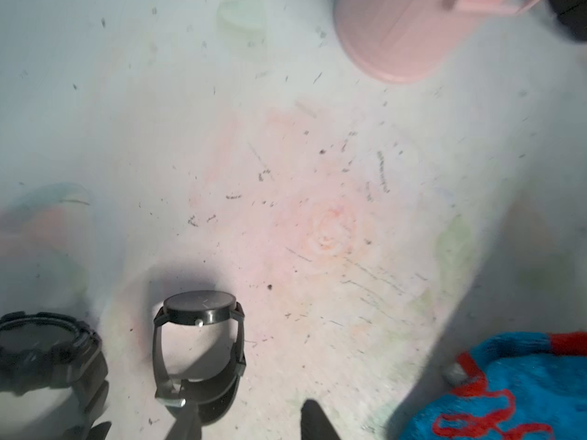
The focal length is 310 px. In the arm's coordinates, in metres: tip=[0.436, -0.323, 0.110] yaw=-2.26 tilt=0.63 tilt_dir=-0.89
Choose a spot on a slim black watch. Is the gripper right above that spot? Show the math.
Slim black watch: at (197, 350)
Going straight down, the gripper lands at: (227, 342)
Error right in the picture ~ -0.018 m
Error up in the picture ~ -0.003 m
Picture right, in the arm's axes = (cos(yaw), sin(yaw)) = (cos(-2.26), sin(-2.26)) = (-0.636, -0.772)
Picture up, in the arm's axes = (-sin(yaw), cos(yaw)) = (0.772, -0.636)
Move = error right * picture right + error up * picture up = -0.018 * (-0.636, -0.772) + (-0.003) * (0.772, -0.636) = (0.009, 0.016) m
Goal = tip + move = (0.436, -0.323) + (0.009, 0.016) = (0.445, -0.307) m
Distance to move = sqrt(0.009**2 + 0.016**2) = 0.018 m
Lined up (within 0.02 m)? 0.018 < 0.02, so yes
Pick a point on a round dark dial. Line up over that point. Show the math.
Round dark dial: at (195, 308)
Going straight down, the gripper lands at: (227, 342)
Error right in the picture ~ -0.018 m
Error up in the picture ~ 0.022 m
Picture right, in the arm's axes = (cos(yaw), sin(yaw)) = (cos(-2.26), sin(-2.26)) = (-0.636, -0.772)
Picture up, in the arm's axes = (-sin(yaw), cos(yaw)) = (0.772, -0.636)
Move = error right * picture right + error up * picture up = -0.018 * (-0.636, -0.772) + 0.022 * (0.772, -0.636) = (0.028, 0.000) m
Goal = tip + move = (0.436, -0.323) + (0.028, 0.000) = (0.464, -0.323) m
Distance to move = sqrt(0.028**2 + 0.000**2) = 0.028 m
Lined up before the move (within 0.02 m)? 0.028 >= 0.02, so no
